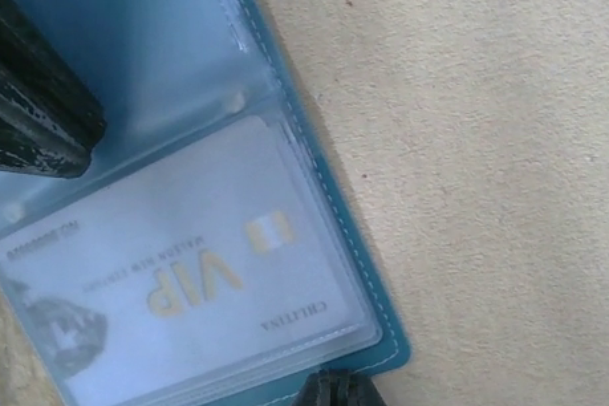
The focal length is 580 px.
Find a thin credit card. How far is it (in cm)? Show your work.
Pixel: (179, 279)
Edge pixels: (130, 176), (226, 378)
Size in the image = √((226 - 130)² + (378 - 176)²) = 224 px
Real size ≈ 5.8 cm
Distance from the camera = focal length · real size / size in the image = 580 · 5.8 / 224 = 15.0 cm
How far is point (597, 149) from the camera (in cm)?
13.2
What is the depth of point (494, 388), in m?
0.151
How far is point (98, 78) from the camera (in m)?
0.141
